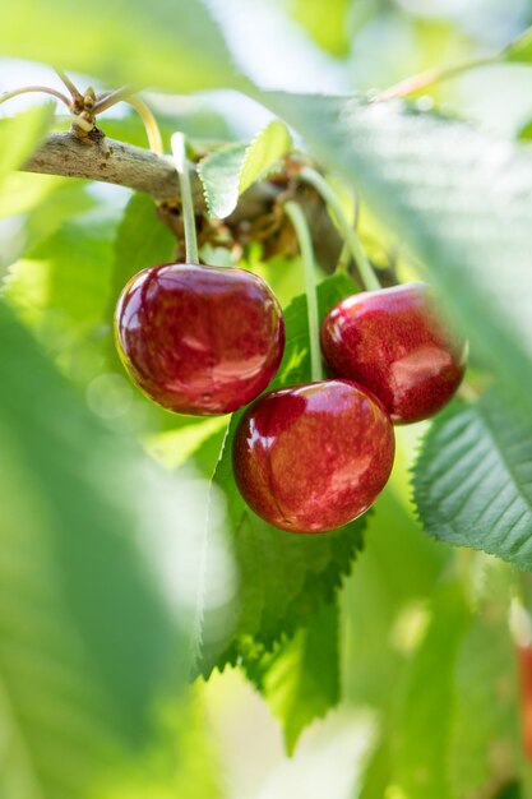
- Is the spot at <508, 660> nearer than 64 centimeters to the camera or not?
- Yes
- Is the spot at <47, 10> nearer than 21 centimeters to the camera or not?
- Yes
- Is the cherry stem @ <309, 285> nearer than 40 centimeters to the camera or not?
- Yes
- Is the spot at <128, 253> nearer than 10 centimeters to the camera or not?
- No
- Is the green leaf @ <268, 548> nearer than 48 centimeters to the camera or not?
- Yes
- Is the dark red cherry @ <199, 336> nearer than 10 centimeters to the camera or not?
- No
